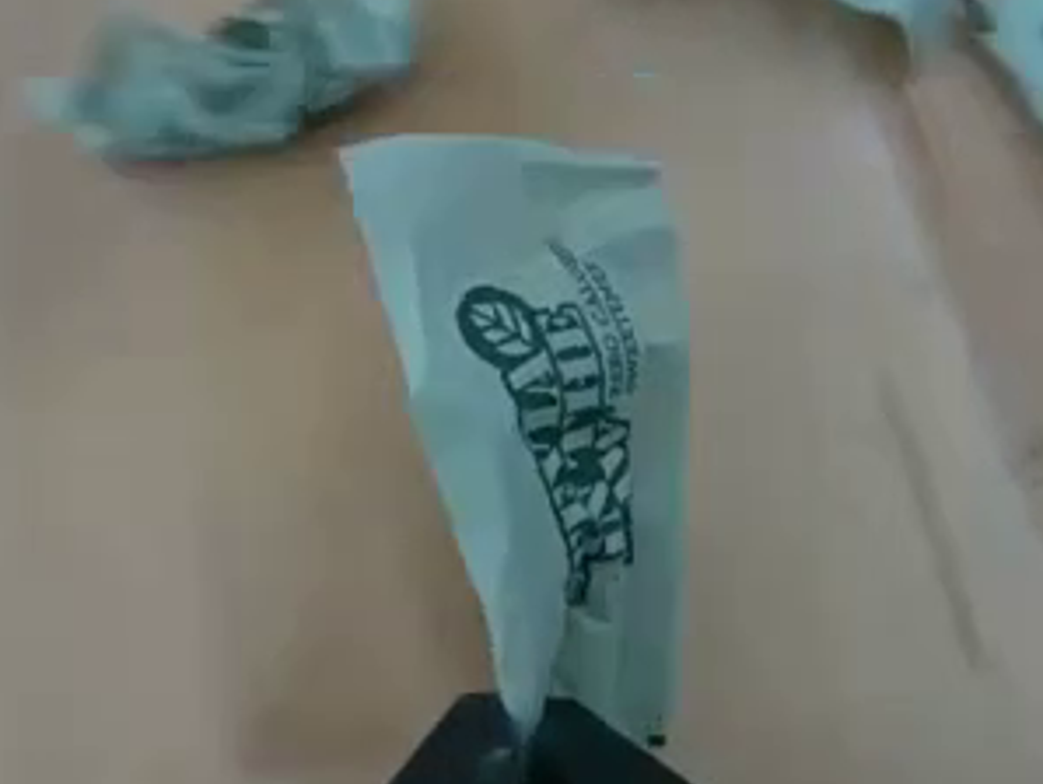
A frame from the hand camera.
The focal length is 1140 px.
Give an estimate of the overall length of the packet.
The span of the packet along its longest direction is 62 millimetres.
